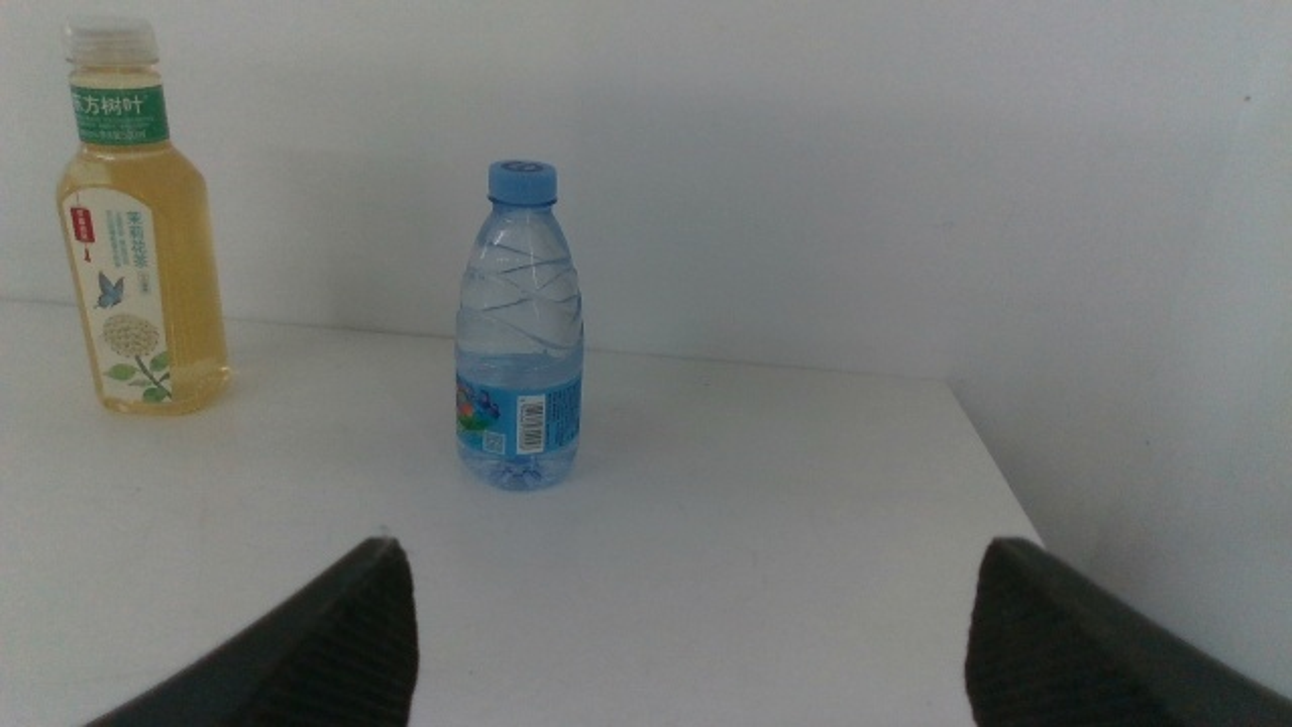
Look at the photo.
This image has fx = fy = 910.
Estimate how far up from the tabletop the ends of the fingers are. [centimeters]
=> 18.7 centimetres
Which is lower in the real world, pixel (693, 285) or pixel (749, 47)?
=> Pixel (693, 285)
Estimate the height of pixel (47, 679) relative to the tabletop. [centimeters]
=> 0.0 centimetres
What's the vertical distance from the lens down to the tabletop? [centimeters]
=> 26.3 centimetres
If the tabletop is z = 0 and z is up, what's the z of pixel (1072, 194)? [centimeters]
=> 14.9 centimetres
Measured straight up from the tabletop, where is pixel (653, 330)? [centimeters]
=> 1.9 centimetres
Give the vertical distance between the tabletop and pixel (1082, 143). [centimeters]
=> 18.1 centimetres
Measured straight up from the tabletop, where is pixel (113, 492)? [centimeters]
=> 0.0 centimetres
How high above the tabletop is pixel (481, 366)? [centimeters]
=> 6.9 centimetres
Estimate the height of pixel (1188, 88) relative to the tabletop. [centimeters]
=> 22.2 centimetres
